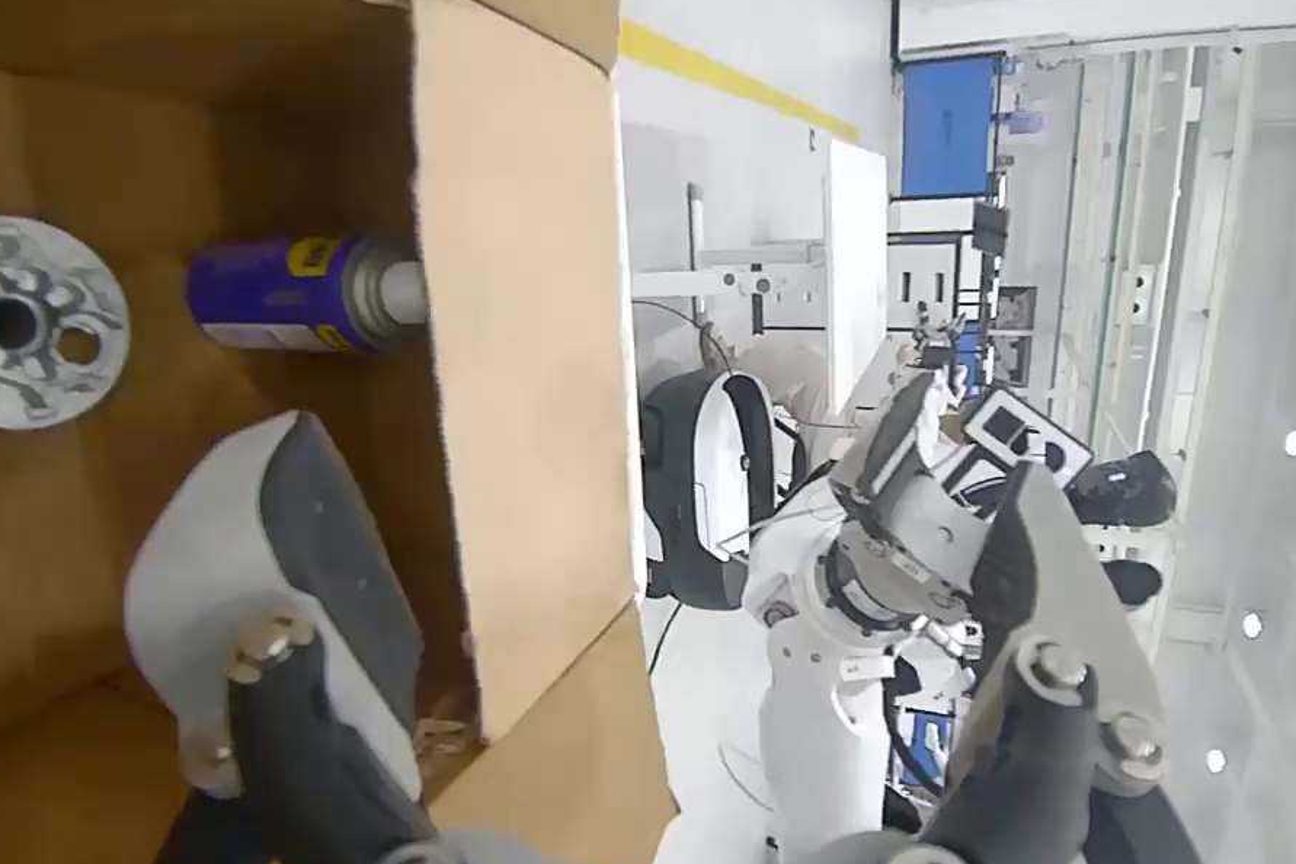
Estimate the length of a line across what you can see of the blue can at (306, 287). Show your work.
Real size ≈ 4.1 cm
Edges: (306, 239), (306, 351)
Size in pixels = 351 − 239 = 112 px
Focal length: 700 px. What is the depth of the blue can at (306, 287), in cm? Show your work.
Distance = focal length × real size ÷ size in pixels = 700 × 4.1 ÷ 112 = 25.6 cm
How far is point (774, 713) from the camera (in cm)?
44.7
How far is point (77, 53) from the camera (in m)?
0.205
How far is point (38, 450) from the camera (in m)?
0.234
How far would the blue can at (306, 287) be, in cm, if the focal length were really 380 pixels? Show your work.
Distance = focal length × real size ÷ size in pixels = 380 × 4.1 ÷ 112 = 13.9 cm
